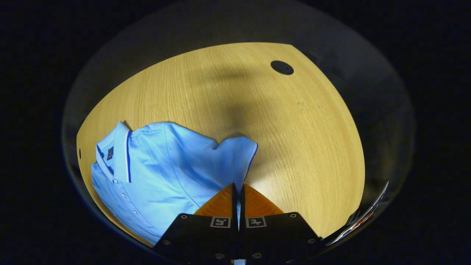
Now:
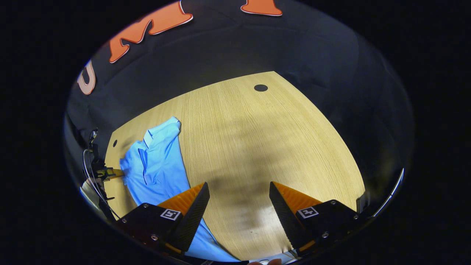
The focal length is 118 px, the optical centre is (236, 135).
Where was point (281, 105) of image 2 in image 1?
[318, 109]
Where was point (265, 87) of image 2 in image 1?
[288, 67]
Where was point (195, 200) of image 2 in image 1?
on the gripper
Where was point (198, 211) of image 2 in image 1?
on the gripper
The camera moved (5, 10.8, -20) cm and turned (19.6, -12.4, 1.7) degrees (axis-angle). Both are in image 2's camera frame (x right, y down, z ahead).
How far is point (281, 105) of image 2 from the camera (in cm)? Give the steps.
Match in image 1: (318, 109)
Lens distortion: too large to triangulate
Estimated depth ≈ 36.0 cm
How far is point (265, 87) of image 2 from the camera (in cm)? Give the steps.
Match in image 1: (288, 67)
Lens distortion: too large to triangulate
Estimated depth ≈ 43.3 cm
